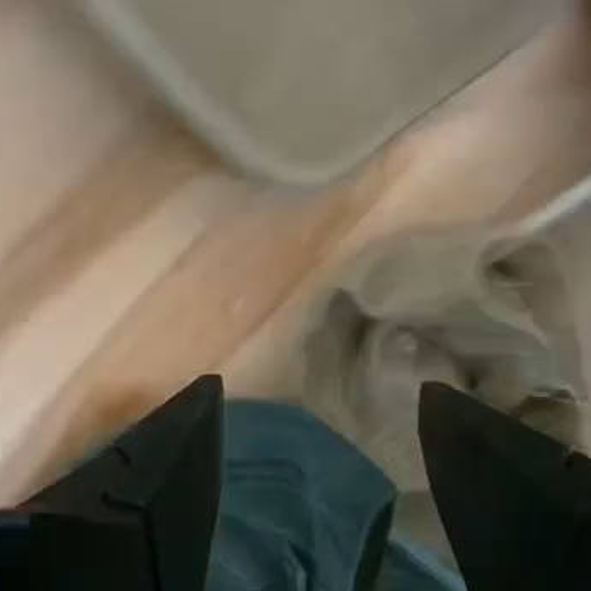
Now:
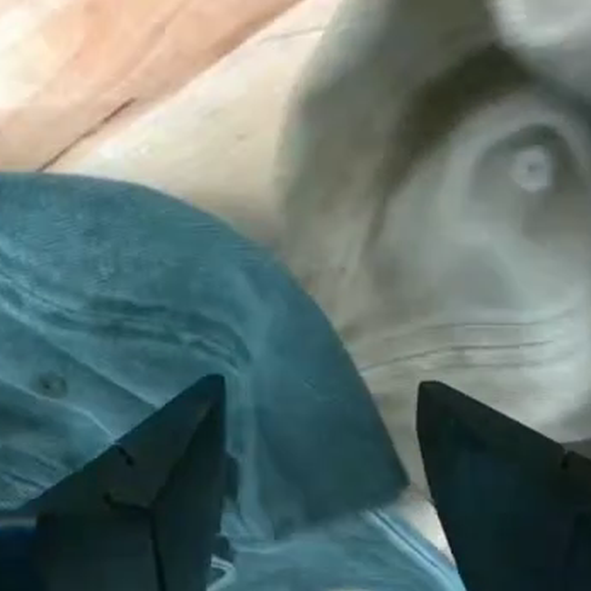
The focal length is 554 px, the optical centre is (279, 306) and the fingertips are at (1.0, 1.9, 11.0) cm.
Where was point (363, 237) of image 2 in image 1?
[341, 393]
